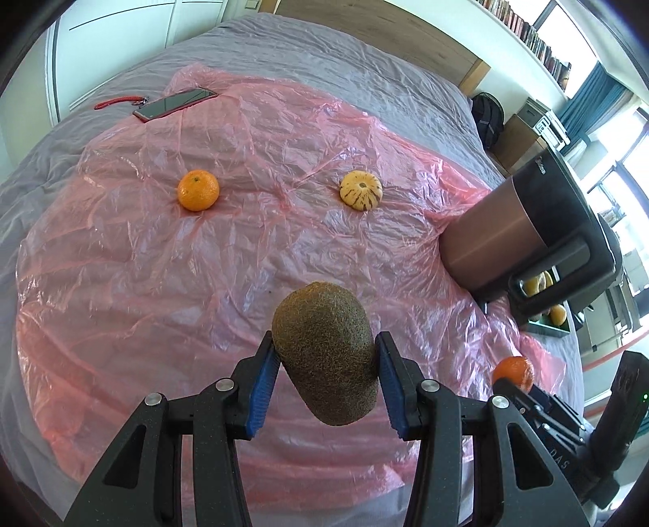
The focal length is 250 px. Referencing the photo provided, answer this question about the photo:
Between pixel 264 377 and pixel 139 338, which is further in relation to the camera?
pixel 139 338

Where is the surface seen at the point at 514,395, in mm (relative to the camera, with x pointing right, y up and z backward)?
(152, -98, -139)

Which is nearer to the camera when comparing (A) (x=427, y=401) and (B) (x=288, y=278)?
(A) (x=427, y=401)

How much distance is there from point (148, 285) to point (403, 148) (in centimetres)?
46.0

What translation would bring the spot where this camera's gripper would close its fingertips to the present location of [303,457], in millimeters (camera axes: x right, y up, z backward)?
(-16, -99, -15)

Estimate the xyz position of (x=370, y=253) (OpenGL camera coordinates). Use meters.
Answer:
(0.050, 0.023, -0.272)

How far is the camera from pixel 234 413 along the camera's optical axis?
0.07m

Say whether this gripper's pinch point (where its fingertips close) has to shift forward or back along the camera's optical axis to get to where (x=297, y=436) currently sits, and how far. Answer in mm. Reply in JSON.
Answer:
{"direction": "forward", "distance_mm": 23}

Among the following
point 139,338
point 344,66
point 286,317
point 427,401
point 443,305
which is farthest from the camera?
point 344,66

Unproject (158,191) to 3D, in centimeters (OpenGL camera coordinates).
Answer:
(-17.9, 8.8, -21.3)

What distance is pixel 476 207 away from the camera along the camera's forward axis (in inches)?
12.11

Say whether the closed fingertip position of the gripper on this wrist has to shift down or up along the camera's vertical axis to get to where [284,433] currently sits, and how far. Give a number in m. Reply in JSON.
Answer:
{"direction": "down", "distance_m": 0.080}

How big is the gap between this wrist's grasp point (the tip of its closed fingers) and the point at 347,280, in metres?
0.12

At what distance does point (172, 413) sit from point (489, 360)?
0.34 m

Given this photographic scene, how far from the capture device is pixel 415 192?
0.36 metres

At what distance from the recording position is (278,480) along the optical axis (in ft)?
0.43

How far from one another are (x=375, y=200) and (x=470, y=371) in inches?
9.40

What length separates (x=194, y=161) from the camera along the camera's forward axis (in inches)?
9.56

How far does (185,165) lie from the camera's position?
237 millimetres

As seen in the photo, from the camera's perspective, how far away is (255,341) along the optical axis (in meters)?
0.18

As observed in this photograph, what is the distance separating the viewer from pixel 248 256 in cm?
21.2

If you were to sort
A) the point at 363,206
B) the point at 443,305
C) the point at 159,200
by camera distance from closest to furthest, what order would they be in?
the point at 159,200, the point at 443,305, the point at 363,206

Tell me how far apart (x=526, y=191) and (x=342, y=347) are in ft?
0.94

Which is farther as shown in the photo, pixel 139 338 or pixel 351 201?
pixel 351 201

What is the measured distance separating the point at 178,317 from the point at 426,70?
1.70 meters

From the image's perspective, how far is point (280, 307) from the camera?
0.340 feet

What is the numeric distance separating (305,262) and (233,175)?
13.6 cm
